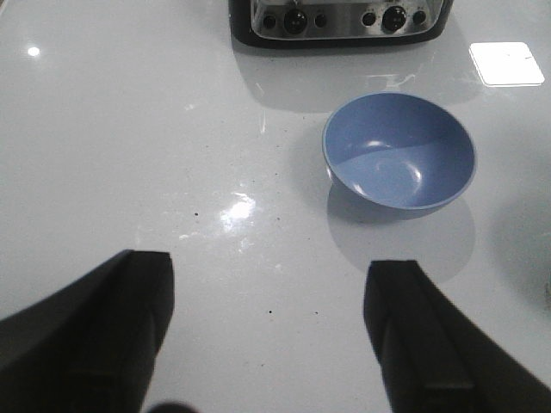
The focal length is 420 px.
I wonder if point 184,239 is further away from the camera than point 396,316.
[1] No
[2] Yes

2

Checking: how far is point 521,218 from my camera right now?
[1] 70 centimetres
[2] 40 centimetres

2

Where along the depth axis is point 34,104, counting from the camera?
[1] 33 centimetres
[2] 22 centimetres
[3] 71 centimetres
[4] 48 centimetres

4

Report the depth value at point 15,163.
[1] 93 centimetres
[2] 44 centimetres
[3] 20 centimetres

2

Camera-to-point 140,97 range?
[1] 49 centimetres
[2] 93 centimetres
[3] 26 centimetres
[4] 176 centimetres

1

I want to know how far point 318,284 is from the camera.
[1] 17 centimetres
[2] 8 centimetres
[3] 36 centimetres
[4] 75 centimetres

3

